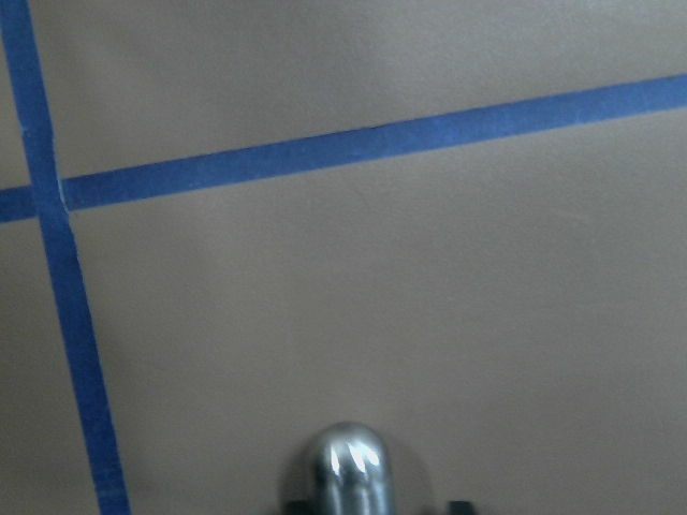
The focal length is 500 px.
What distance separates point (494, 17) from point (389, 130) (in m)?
0.045

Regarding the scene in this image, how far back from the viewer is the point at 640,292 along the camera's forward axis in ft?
0.499

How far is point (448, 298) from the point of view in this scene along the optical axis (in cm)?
15.2

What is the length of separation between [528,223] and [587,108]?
3.8 cm

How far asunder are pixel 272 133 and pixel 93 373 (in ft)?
0.300

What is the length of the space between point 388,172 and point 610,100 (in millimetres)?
69

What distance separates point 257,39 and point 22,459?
5.82 inches

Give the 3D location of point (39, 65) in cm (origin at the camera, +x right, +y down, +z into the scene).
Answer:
(-9.0, -5.7, 14.7)

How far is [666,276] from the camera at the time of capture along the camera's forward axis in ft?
0.498

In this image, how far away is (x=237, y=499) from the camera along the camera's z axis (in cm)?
15.6

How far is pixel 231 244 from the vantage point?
0.151 m

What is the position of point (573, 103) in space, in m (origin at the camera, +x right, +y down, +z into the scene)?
(0.068, -0.047, 0.148)

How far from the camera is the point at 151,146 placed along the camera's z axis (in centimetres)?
14.8

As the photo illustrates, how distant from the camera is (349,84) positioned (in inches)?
5.80

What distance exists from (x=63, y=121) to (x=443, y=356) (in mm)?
134

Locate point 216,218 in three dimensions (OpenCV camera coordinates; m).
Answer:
(-0.038, -0.013, 0.150)

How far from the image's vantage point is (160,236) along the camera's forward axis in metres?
0.150

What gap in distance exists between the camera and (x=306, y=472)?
15.3 cm
